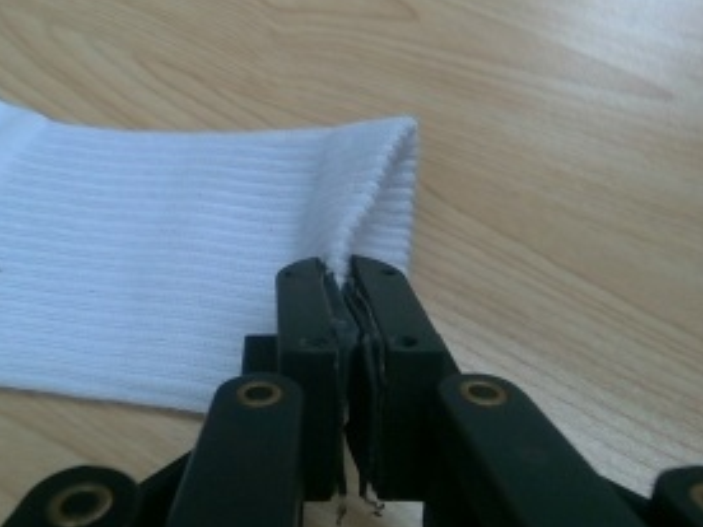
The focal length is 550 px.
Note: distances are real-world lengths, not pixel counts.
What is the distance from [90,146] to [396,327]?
107 millimetres

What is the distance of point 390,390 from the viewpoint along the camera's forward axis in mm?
77

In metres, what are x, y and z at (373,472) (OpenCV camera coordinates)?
(0.003, 0.030, 0.080)

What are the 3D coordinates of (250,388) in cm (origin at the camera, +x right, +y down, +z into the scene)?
(-1.3, 1.7, 7.2)

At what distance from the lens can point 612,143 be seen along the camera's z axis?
0.497ft

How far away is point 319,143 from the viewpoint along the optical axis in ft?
0.443

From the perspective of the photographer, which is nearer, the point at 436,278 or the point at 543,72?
the point at 436,278

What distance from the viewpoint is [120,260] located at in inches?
5.09

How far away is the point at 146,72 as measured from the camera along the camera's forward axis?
0.156 metres

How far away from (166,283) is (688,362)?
11.7 centimetres

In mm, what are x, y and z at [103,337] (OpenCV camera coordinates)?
(-57, 17, 121)

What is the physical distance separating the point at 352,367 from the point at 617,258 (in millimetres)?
81

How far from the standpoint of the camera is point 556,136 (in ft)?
0.499

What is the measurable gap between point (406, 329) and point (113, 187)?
0.094 meters

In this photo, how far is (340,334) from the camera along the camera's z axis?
88 millimetres

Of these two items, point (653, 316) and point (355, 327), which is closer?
point (355, 327)

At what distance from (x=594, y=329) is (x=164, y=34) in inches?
5.60

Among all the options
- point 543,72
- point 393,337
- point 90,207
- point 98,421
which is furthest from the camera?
point 543,72

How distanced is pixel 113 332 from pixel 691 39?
176 mm

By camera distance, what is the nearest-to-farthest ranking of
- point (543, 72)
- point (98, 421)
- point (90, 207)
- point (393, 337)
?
1. point (393, 337)
2. point (98, 421)
3. point (90, 207)
4. point (543, 72)

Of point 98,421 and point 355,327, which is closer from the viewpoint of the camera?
point 355,327

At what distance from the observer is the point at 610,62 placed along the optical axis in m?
0.164

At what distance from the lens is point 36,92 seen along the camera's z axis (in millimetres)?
151
